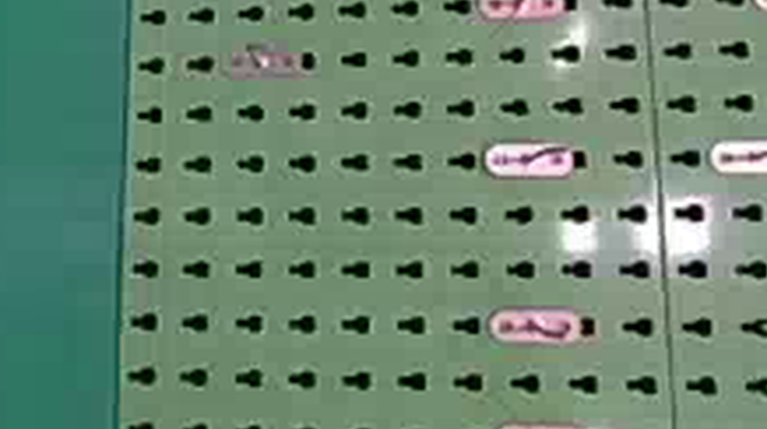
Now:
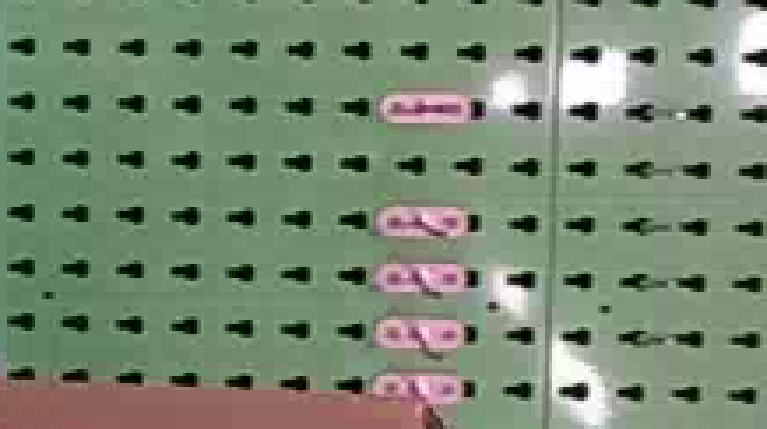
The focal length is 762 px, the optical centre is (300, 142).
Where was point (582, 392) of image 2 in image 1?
out of view
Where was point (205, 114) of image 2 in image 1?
[319, 333]
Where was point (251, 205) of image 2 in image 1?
[365, 424]
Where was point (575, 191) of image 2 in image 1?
[691, 407]
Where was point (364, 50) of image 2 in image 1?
[469, 267]
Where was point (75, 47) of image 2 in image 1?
[194, 267]
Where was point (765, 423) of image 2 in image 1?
out of view
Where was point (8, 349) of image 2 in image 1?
out of view
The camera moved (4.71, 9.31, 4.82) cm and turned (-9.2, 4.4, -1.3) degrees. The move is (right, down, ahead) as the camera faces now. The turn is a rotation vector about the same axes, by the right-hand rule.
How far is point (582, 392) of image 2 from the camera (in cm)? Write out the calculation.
Same point in image 1: out of view, so can't triangulate
Depth by eye ≈ 76.8 cm
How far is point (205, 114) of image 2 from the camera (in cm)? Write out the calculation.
Same point in image 1: (319, 333)
Lens distortion: small
Corrected for the turn = (319, 333) rotated by (9.2, -4.4, 1.3) degrees = (258, 207)
Shift in y = 207 − 114 = 93 px
Pixels from centre = 207 − 142 = 65 px
Depth = (focal length × move down − pixels from centre × move ahead) ÷ shift = (762 × 9.31 − 65 × 4.82) ÷ 93 = (7094.22 − 313.3) ÷ 93 = 6780.92 ÷ 93 = 72.9 cm
